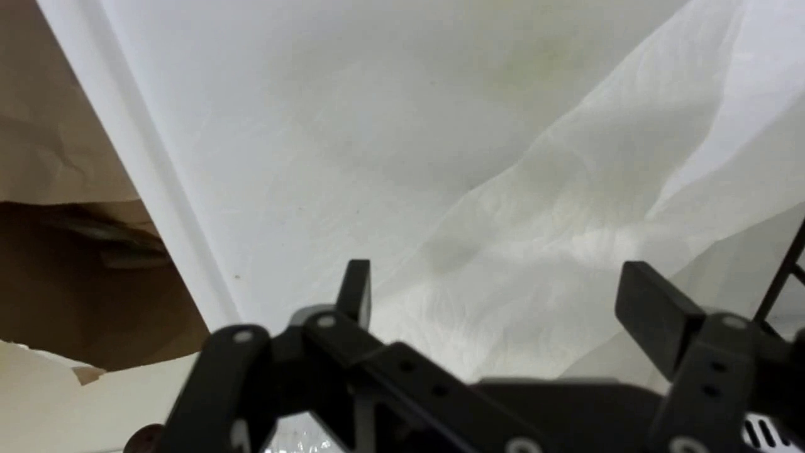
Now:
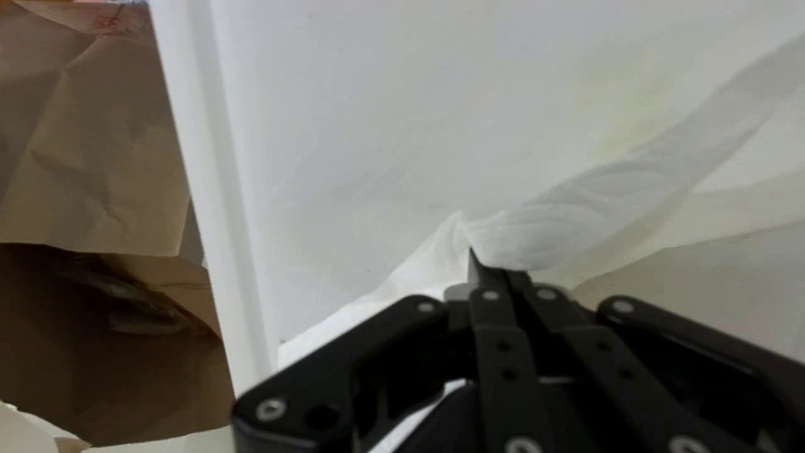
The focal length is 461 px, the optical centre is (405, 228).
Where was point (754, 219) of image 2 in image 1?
[655, 126]
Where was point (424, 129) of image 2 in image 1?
[324, 68]
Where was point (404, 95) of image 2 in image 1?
[298, 35]
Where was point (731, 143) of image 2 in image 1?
[624, 55]
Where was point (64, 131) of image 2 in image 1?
[2, 82]
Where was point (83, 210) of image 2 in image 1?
[39, 163]
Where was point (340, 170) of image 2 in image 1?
[252, 115]
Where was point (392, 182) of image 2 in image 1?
[304, 122]
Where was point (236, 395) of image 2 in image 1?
[206, 323]
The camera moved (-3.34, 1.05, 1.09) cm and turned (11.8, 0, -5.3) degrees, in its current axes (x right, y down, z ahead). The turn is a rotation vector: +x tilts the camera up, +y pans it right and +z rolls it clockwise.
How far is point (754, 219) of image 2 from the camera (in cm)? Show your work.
In image 1: (655, 126)
Lens distortion: small
Corrected for the turn = (655, 126) rotated by (-11.8, 0, 5.3) degrees = (654, 245)
Parallax in x = 654 − 754 = -100 px
Pixels from centre = 654 − 405 = 249 px
Depth = (focal length × move right − pixels from centre × move ahead) / parallax = (461 × (-3.34) − 249 × 1.09) / (-100) = (-1539.74 − 271.41) / (-100) = -1811.15 / (-100) = 18.1 cm
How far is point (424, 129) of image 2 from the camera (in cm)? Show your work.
In image 1: (324, 68)
Lens distortion: small
Corrected for the turn = (324, 68) rotated by (-11.8, 0, 5.3) degrees = (338, 162)
Parallax in x = 338 − 424 = -86 px
Pixels from centre = 338 − 405 = -67 px
Depth = (focal length × move right − pixels from centre × move ahead) / parallax = (461 × (-3.34) − (-67) × 1.09) / (-86) = (-1539.74 − (-73.03)) / (-86) = -1466.71 / (-86) = 17.1 cm
